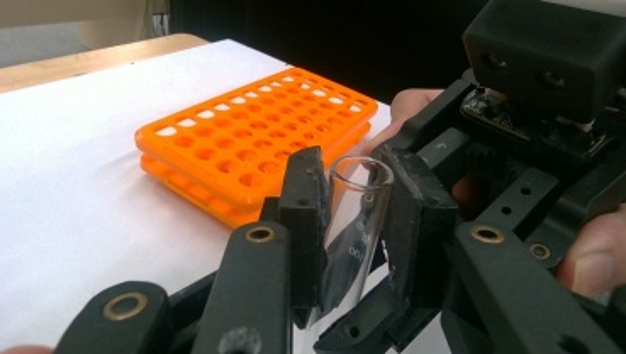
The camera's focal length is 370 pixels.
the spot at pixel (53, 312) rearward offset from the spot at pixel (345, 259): 12.5 centimetres.
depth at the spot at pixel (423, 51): 103.7 centimetres.
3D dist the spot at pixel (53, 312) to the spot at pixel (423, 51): 104.1 centimetres.
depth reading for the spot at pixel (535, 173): 12.0 centimetres.
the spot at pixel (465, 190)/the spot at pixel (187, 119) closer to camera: The spot at pixel (465, 190).
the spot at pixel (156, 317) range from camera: 5.6 centimetres.
